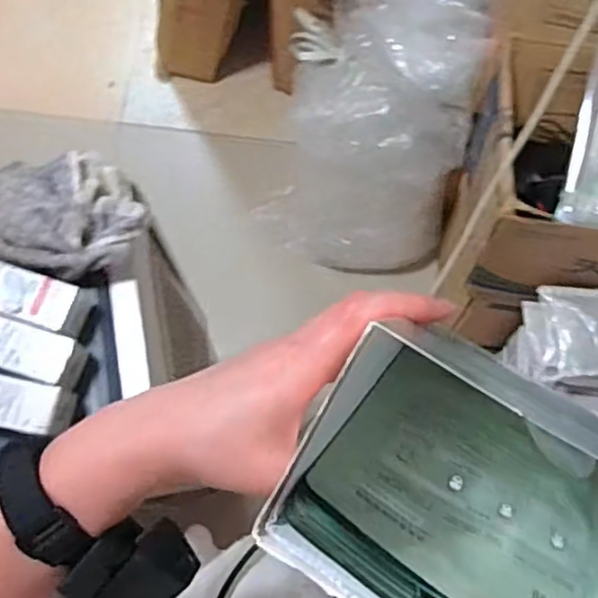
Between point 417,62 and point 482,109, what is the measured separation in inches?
5.22

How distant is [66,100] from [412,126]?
0.923 meters

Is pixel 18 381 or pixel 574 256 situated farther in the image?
pixel 574 256

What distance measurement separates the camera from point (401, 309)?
11.37 inches

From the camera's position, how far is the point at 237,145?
1548 mm

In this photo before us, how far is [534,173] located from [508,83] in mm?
177

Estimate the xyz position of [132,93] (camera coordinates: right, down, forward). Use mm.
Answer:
(-390, -479, 1644)

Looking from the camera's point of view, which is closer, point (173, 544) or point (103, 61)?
point (173, 544)

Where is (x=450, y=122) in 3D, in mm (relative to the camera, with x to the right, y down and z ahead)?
(257, -295, 1155)

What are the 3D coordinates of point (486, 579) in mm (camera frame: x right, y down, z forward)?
(67, 99, 231)

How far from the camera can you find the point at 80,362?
0.550 m

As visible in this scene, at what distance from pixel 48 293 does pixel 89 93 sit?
1.232 meters

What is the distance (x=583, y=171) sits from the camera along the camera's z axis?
887 mm

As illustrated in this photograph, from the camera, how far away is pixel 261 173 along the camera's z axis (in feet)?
5.080

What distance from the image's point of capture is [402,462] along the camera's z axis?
0.273 meters

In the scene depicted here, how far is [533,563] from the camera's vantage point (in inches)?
9.60

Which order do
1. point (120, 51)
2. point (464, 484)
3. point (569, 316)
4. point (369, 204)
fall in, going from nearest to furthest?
point (464, 484) < point (569, 316) < point (369, 204) < point (120, 51)

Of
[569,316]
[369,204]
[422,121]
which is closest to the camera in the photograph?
[569,316]

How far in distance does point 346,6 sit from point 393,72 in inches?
5.68

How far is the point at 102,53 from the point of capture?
163.3cm

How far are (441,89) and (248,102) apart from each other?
71.3cm

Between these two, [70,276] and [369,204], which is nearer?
[70,276]

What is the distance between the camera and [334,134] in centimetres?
117.2
